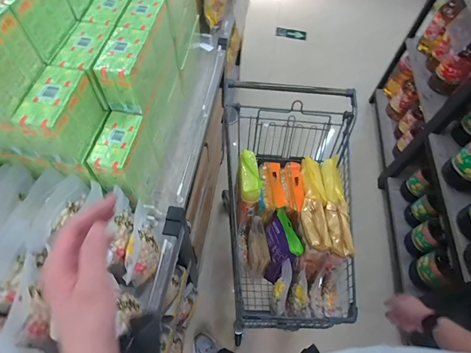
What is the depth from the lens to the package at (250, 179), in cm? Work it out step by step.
Edge pixels: (249, 150), (251, 203)
True size parallel to the image plane ≈ 19.4 cm
Size in pixels = sqrt((251 - 249)^2 + (203 - 150)^2) = 53 px
Focal length ≈ 290 px
Depth = focal length * true size / size in pixels = 290 * 19.4 / 53 = 106.2 cm
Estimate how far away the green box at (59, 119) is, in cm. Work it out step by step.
Edge pixels: (86, 74), (36, 150)
True size parallel to the image plane ≈ 18.5 cm
Size in pixels = sqrt((86 - 36)^2 + (150 - 74)^2) = 91 px
Depth = focal length * true size / size in pixels = 290 * 18.5 / 91 = 59.0 cm
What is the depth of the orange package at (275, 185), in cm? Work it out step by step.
Edge pixels: (270, 162), (276, 208)
True size parallel to the image plane ≈ 17.5 cm
Size in pixels = sqrt((276 - 270)^2 + (208 - 162)^2) = 46 px
Depth = focal length * true size / size in pixels = 290 * 17.5 / 46 = 110.3 cm
